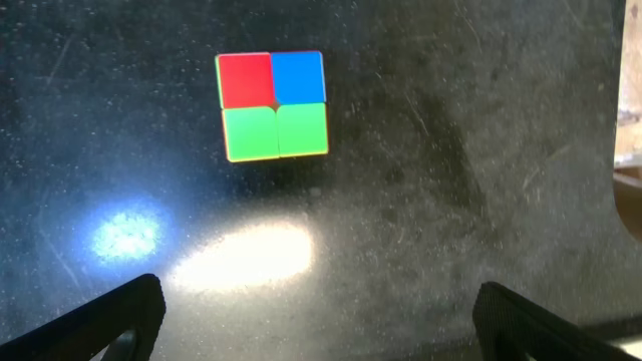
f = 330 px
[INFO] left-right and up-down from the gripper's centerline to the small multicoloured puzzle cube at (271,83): left: 0.025 meters / up: 0.042 meters
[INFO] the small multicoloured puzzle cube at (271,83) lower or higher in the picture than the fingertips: higher
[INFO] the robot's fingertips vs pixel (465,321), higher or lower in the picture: higher
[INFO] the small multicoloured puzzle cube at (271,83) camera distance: 0.156 meters
